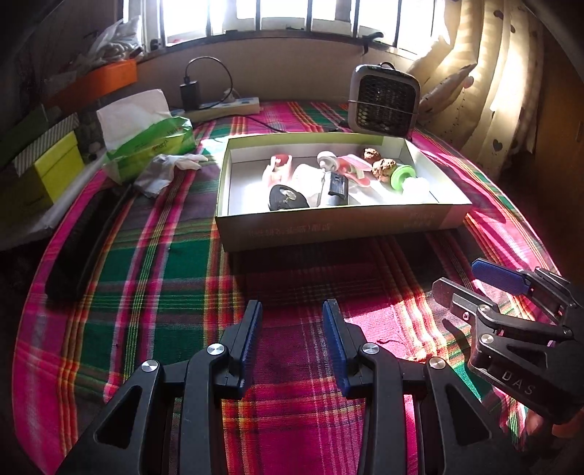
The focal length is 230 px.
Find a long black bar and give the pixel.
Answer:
(84, 238)

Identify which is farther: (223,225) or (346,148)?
(346,148)

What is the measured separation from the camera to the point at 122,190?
0.746 feet

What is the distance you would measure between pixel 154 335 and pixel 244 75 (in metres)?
0.636

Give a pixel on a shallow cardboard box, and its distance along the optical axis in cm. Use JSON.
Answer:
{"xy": [329, 223], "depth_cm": 16.0}

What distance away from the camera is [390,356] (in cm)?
7.2

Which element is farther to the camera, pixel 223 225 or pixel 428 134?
pixel 428 134

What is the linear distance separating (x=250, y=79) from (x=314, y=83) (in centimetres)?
18.3

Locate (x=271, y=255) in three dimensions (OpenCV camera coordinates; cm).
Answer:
(-1.5, 0.6, 16.9)

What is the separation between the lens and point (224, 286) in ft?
0.493

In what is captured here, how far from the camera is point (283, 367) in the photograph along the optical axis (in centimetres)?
11.6

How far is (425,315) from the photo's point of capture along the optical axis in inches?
5.36

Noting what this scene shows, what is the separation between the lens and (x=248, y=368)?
7.5cm

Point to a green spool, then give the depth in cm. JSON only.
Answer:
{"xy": [402, 177], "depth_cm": 21.2}

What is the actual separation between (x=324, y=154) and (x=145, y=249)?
20.4 cm

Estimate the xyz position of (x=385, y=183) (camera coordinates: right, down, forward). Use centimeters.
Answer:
(11.0, -7.5, 23.8)

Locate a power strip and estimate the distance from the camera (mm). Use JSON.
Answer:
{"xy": [226, 106], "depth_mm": 393}

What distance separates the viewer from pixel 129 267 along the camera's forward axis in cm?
15.7

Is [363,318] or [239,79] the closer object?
[363,318]

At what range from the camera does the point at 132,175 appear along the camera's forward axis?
226mm

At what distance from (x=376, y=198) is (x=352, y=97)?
21.1 centimetres

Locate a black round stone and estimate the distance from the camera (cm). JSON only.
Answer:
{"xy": [287, 199], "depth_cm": 17.1}

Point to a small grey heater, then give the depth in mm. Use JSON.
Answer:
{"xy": [383, 101], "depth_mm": 281}
